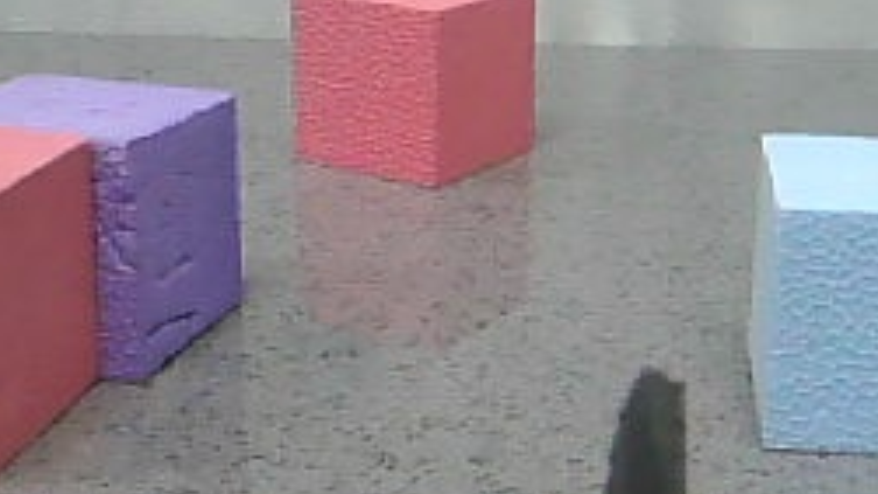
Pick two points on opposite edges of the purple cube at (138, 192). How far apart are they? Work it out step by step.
True span ≈ 7.6 cm
Edges: (60, 74), (221, 316)
Span in pixels = sqrt((221 - 60)^2 + (316 - 74)^2) = 291 px
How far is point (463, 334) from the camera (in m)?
0.45
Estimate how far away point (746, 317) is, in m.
0.47
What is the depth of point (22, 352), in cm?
37.5
